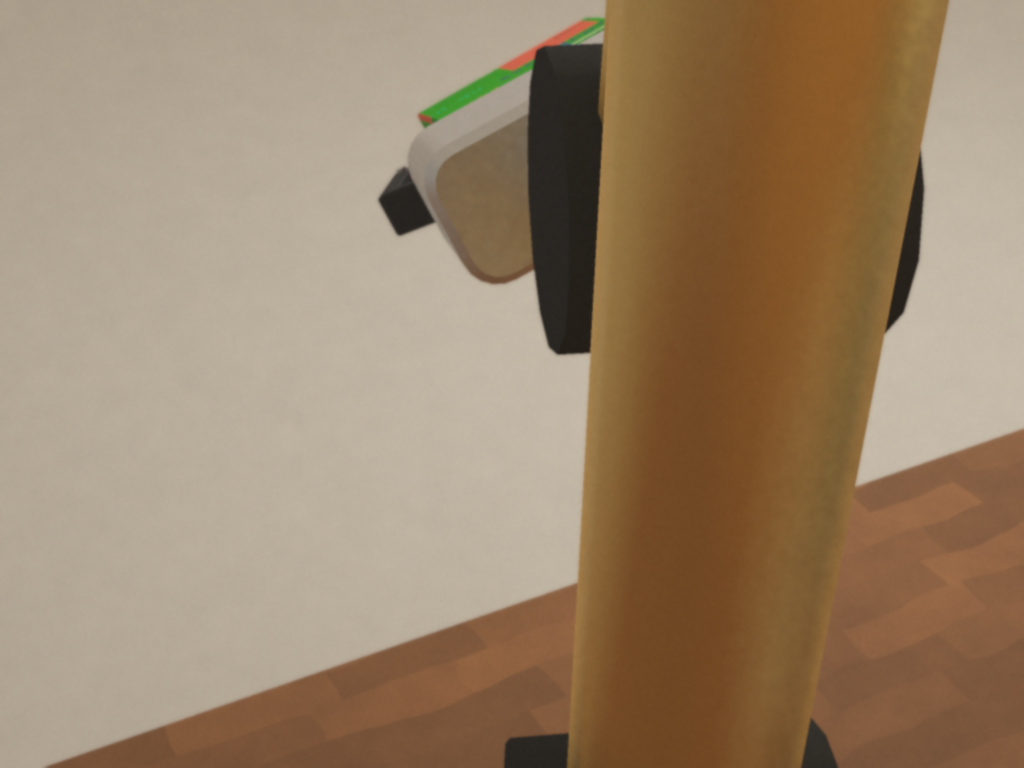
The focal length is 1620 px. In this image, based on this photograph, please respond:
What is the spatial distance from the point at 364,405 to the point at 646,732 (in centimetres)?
165.6

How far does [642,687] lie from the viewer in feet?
1.355

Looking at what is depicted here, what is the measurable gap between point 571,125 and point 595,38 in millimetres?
195

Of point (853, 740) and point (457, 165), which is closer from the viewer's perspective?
point (457, 165)

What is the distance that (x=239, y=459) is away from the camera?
196.3cm

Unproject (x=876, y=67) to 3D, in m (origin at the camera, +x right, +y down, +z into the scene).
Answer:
(0.068, -0.059, 0.304)

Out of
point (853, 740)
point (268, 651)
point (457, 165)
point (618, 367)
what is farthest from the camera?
point (268, 651)

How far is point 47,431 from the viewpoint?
2.010 m

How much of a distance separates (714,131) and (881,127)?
0.106ft

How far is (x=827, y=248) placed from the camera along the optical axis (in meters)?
0.327

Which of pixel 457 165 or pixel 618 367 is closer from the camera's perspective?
pixel 618 367

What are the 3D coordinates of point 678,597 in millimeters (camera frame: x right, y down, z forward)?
(40, 51, 388)

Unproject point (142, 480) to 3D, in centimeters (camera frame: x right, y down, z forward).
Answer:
(-43.8, 11.4, 192.6)

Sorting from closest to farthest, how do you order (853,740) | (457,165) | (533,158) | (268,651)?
1. (533,158)
2. (457,165)
3. (853,740)
4. (268,651)

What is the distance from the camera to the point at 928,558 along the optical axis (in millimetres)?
829

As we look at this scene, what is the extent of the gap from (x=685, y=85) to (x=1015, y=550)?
58.9 centimetres

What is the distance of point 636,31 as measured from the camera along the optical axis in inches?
12.42

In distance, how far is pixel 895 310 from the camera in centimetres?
44.9

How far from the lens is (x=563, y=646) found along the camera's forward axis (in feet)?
2.536

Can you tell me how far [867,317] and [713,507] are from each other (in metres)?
0.056

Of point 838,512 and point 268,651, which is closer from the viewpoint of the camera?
point 838,512

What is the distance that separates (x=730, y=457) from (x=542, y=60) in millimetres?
147

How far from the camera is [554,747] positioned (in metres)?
0.494
